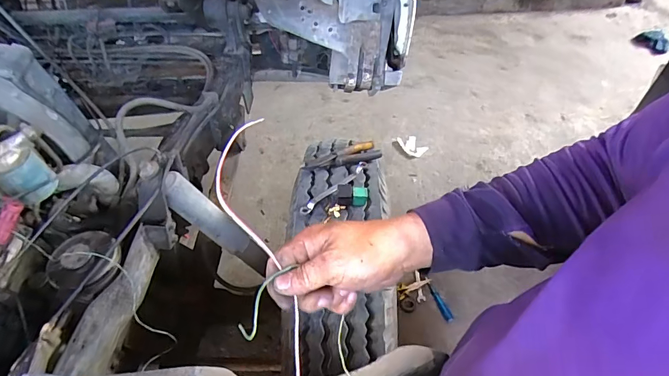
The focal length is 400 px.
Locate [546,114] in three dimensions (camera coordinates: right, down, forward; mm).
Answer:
(936, -325, 1757)

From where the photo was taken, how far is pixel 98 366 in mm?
663

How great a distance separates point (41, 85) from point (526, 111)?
5.736 feet

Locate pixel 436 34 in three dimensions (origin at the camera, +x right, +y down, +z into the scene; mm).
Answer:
(537, -806, 2082)

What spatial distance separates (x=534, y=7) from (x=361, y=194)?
2202 mm

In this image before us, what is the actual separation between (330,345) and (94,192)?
0.59 metres

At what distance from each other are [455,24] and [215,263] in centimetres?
191.4

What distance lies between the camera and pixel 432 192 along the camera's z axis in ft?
5.09

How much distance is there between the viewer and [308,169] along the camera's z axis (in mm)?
754

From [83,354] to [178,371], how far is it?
0.22 metres

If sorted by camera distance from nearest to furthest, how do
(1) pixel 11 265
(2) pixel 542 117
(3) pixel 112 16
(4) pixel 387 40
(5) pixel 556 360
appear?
1. (5) pixel 556 360
2. (1) pixel 11 265
3. (4) pixel 387 40
4. (3) pixel 112 16
5. (2) pixel 542 117

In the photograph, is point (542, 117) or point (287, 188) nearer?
point (287, 188)

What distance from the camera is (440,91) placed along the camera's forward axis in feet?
6.13

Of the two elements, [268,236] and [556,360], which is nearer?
[556,360]

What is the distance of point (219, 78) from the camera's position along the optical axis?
1114 mm

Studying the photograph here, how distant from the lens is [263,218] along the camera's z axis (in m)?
1.49

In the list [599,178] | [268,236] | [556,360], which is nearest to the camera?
[556,360]

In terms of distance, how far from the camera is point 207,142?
107.8cm

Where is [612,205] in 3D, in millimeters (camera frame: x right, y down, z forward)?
(247, 16, 353)

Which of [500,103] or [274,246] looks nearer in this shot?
[274,246]

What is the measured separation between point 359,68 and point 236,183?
798 millimetres

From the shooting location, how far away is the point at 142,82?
1325 millimetres

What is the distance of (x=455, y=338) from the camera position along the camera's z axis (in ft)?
4.22
